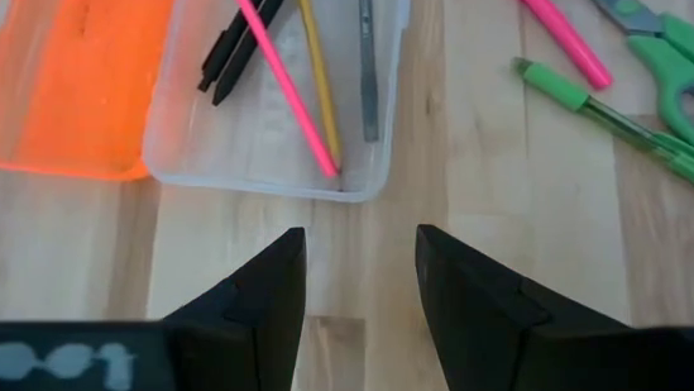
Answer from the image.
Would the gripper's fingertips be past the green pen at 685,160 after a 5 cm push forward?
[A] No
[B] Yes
A
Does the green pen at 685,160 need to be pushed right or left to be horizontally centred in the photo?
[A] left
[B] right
A
